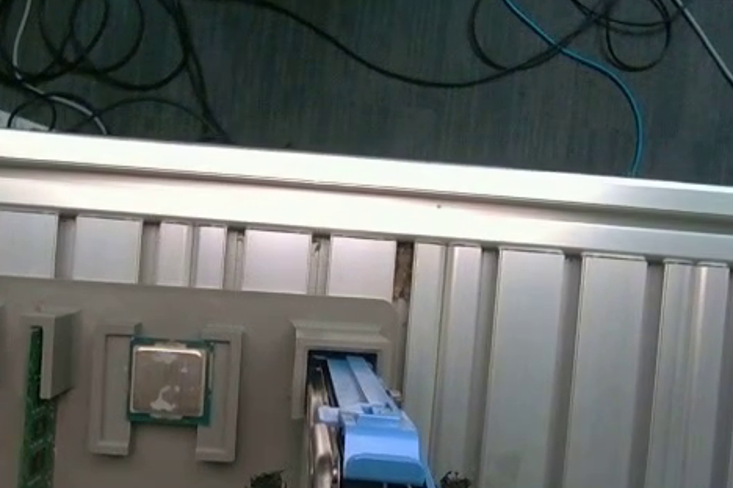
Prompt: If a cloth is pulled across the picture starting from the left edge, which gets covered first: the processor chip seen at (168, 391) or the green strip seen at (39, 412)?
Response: the green strip

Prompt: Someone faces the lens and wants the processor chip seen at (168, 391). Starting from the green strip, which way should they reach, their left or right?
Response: left

